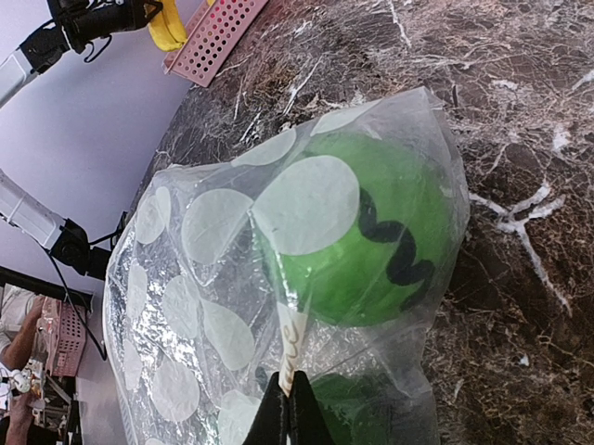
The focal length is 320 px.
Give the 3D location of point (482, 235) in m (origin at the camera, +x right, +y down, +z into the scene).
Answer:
(0.089, 0.006, 0.127)

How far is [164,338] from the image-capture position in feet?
0.40

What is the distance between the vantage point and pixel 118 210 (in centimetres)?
74.3

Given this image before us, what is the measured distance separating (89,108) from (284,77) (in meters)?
0.55

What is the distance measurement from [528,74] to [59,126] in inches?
32.26

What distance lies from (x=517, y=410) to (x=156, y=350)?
6.04 inches

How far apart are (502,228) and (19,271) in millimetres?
988

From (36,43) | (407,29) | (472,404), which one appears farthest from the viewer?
(36,43)

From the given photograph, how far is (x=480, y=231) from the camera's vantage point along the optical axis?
0.421 ft

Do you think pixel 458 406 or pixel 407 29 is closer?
pixel 458 406

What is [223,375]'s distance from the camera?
107 mm

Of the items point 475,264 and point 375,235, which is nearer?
point 375,235

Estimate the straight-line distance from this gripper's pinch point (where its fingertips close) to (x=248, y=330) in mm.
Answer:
23

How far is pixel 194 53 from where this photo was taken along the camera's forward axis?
0.49 metres

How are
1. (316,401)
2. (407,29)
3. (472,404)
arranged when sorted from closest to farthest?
(316,401) → (472,404) → (407,29)

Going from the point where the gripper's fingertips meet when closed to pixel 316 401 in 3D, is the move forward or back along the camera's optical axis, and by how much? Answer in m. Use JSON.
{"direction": "back", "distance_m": 0.020}

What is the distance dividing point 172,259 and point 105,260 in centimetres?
53.5

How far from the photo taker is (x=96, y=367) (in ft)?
1.82

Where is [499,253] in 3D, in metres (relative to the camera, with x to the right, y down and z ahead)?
(0.093, 0.013, 0.118)

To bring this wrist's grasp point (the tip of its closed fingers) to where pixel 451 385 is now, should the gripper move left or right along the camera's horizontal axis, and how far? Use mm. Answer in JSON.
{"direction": "right", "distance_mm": 71}

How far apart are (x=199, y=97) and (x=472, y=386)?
0.60 metres

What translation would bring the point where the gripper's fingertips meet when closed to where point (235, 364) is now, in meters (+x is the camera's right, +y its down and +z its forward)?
(-0.019, -0.001, 0.011)

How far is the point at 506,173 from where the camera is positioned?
0.12 metres

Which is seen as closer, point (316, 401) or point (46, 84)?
point (316, 401)

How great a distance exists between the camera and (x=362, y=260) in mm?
78

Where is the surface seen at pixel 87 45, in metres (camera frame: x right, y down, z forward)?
(-0.455, -0.402, 0.543)

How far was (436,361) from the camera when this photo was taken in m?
0.12
